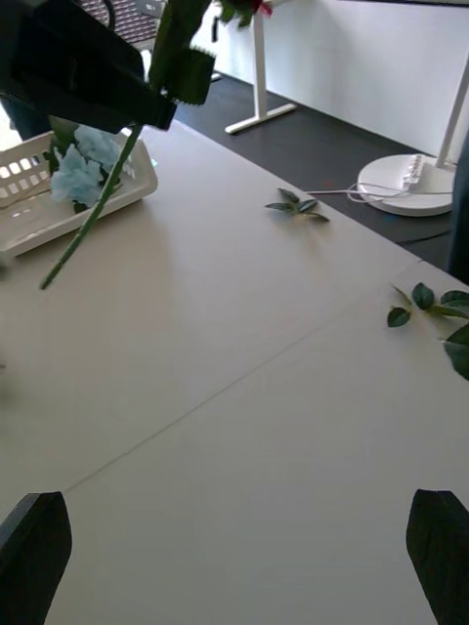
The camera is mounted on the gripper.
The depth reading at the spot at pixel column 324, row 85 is 101.0 in.
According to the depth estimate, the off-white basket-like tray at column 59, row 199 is 30.2 in from the camera.
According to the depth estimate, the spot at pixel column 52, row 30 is 8.7 in from the camera.
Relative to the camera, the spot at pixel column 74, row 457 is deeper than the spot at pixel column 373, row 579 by 4.5 in.
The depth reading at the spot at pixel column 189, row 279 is 25.9 in.
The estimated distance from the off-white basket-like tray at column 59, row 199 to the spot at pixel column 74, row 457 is 20.7 in.
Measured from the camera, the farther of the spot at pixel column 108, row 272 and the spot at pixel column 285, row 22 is the spot at pixel column 285, row 22.
